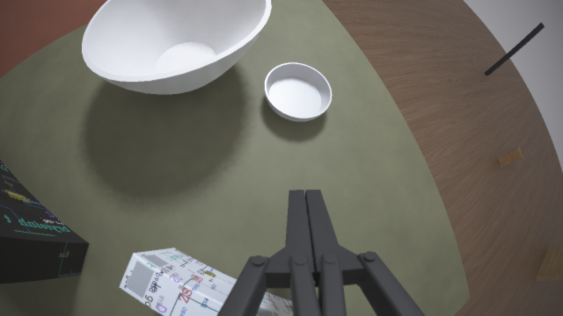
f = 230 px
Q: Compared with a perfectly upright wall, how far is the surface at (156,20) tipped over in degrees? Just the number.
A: 34
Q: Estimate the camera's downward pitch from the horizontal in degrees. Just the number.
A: 69
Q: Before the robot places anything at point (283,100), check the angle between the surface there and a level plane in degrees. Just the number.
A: 0
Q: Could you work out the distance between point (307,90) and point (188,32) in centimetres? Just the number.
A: 14
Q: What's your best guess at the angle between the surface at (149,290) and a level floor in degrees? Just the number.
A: 0
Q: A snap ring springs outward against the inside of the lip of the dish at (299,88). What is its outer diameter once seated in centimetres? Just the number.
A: 6
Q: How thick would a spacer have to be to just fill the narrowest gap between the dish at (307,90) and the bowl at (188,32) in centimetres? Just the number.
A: 3
